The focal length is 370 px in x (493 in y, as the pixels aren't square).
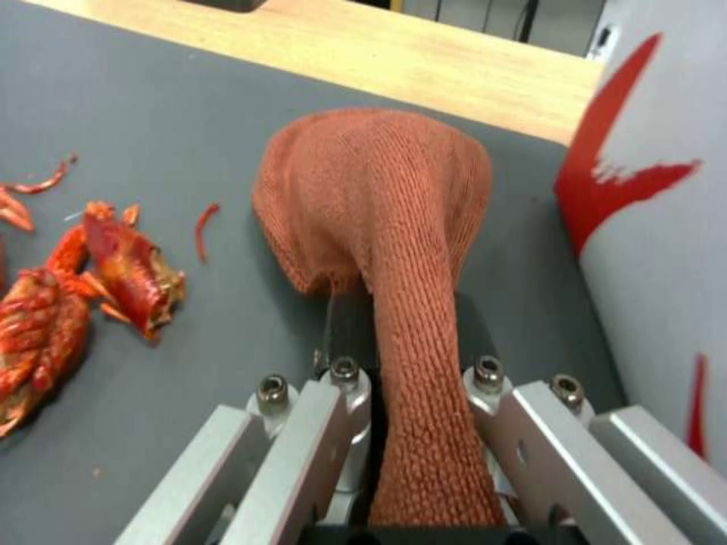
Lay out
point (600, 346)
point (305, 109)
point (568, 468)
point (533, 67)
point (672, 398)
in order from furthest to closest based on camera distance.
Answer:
point (533, 67)
point (305, 109)
point (600, 346)
point (672, 398)
point (568, 468)

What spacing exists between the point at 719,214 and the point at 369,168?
0.110 meters

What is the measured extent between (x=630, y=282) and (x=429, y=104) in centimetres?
22.1

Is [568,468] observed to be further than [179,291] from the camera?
No

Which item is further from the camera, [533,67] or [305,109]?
[533,67]

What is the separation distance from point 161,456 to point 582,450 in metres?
0.130

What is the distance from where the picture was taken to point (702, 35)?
0.433 feet

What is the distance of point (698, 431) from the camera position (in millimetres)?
118

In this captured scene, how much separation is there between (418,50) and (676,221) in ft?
1.138

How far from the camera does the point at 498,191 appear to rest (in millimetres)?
260

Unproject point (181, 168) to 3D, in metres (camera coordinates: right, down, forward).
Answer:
(-0.116, -0.053, 0.233)

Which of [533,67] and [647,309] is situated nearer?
[647,309]

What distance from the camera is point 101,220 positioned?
15.7cm

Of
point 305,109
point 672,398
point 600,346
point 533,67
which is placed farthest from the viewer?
point 533,67

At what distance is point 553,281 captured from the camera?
0.209 meters

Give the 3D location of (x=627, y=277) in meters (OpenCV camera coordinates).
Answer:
(0.115, -0.001, 0.160)

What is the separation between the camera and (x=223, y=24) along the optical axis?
401 mm

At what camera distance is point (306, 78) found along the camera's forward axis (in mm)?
338

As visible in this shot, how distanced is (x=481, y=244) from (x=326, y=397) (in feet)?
0.547

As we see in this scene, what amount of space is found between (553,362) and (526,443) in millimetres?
115

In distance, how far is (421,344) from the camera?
0.300 ft

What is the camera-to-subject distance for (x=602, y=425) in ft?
0.254

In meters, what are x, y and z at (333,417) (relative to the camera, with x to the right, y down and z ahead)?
(-0.006, 0.022, 0.077)
